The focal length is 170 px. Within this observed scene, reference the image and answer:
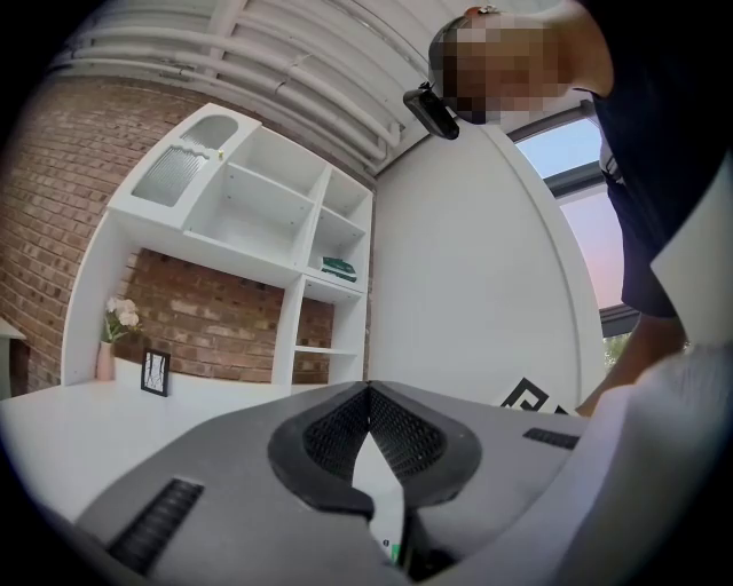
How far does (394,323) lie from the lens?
1.03m

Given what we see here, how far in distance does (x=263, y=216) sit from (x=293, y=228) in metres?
0.16

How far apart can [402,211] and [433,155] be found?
0.57m

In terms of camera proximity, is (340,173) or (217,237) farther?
(340,173)

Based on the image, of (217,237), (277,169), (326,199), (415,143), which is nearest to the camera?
(217,237)

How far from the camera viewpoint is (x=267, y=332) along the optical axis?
0.74 m

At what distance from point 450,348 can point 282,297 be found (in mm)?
861

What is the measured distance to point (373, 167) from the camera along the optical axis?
139.5cm

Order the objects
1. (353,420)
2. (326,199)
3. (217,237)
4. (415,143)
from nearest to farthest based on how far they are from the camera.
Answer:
(353,420) → (217,237) → (326,199) → (415,143)

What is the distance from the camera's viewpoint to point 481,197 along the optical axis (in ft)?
2.57

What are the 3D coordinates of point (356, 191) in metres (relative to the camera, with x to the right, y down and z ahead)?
(-0.070, -0.618, 0.965)

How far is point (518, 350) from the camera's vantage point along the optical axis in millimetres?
529

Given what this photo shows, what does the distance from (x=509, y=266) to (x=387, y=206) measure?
1079mm

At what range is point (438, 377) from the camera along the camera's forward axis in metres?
0.75

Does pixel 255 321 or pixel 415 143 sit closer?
pixel 255 321

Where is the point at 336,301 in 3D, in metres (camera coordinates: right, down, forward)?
(-0.163, 0.046, 0.866)

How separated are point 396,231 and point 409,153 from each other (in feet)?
2.99

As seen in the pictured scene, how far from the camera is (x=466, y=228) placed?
0.82 m

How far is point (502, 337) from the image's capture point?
591 millimetres

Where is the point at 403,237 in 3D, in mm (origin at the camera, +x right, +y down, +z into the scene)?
(247, -386, 1161)

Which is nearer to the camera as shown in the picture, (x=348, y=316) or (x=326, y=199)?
(x=348, y=316)

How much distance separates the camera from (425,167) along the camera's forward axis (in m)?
1.17

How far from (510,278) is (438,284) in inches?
13.96
